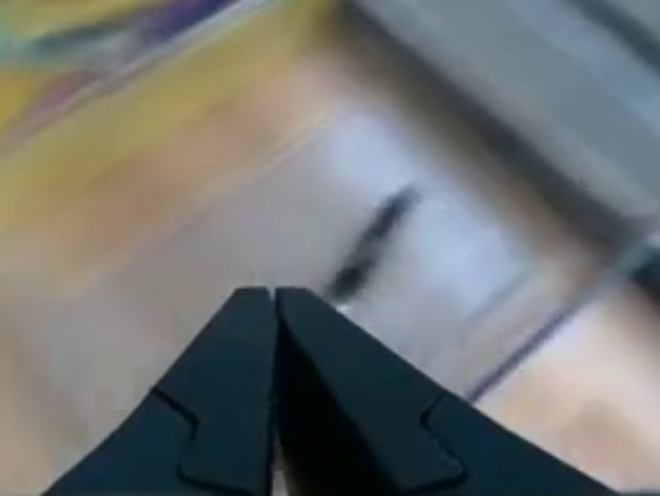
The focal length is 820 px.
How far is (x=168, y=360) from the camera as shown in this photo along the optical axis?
1.120 feet

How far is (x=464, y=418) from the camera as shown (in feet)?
0.25

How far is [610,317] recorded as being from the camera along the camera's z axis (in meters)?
0.40

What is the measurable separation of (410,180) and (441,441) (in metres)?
0.34

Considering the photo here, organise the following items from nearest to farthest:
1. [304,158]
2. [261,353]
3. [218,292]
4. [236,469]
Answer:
1. [236,469]
2. [261,353]
3. [218,292]
4. [304,158]

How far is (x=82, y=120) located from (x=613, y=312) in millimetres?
255

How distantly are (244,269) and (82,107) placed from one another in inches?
4.05

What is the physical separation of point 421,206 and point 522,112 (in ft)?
0.23

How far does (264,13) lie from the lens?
35.4 centimetres

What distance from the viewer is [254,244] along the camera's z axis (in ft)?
1.23

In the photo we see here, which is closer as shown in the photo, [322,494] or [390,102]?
[322,494]

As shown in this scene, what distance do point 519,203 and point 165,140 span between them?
17.3 cm

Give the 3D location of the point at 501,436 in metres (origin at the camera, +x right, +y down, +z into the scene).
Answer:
(0.014, 0.016, 0.073)

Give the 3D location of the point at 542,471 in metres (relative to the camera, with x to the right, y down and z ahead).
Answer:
(0.016, 0.017, 0.067)

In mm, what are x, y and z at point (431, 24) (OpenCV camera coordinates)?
(50, -113, 418)

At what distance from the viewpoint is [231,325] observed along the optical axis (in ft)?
0.31

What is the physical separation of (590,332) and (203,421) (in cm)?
34.8

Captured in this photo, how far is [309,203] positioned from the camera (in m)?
0.39

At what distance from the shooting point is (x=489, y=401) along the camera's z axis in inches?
14.50

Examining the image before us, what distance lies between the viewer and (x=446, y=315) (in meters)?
0.38

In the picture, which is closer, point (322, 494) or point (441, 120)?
point (322, 494)

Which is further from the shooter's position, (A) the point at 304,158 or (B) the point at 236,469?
(A) the point at 304,158

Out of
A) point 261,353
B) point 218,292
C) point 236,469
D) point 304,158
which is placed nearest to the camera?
point 236,469
